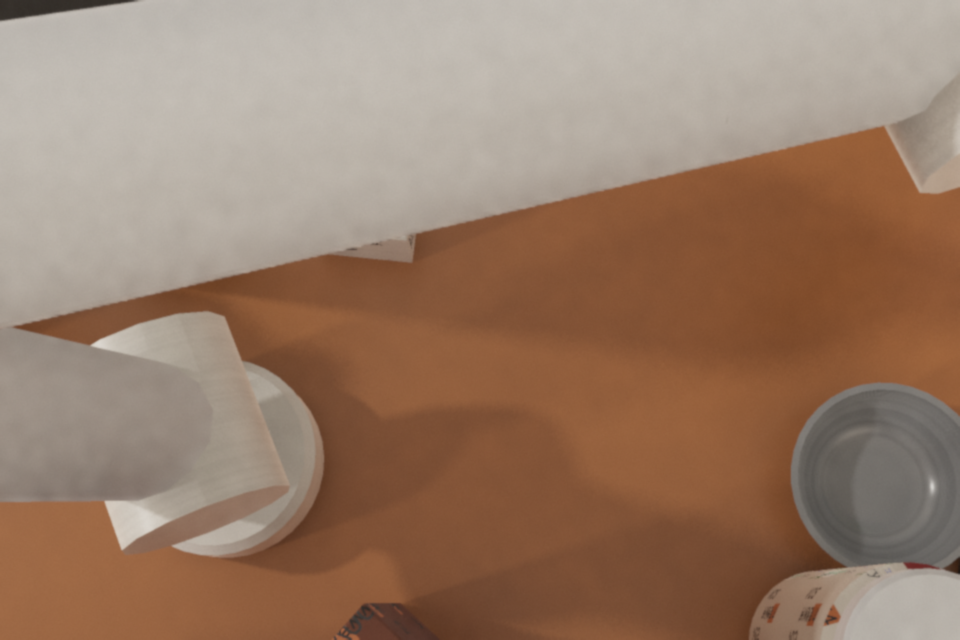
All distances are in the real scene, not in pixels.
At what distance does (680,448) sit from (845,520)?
0.258 feet

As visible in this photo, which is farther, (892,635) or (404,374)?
(404,374)

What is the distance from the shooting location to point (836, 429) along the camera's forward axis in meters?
0.549

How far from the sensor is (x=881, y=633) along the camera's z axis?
398 millimetres

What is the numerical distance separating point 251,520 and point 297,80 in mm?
348

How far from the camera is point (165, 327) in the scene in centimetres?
44.0

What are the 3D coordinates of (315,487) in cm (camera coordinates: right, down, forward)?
(-7.2, 7.4, 54.0)

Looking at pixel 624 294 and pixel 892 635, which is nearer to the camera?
pixel 892 635

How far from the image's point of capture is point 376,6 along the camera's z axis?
208 millimetres

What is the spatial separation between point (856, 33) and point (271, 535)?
35.6cm

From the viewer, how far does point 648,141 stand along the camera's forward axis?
230 mm

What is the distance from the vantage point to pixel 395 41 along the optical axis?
0.678 ft

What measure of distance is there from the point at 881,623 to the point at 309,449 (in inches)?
9.60

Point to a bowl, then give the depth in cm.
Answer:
(881, 477), 54.9 cm

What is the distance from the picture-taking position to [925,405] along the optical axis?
0.536 m

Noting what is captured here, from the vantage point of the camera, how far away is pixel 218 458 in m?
0.430

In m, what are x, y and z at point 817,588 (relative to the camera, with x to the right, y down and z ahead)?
(0.126, 0.100, 0.459)
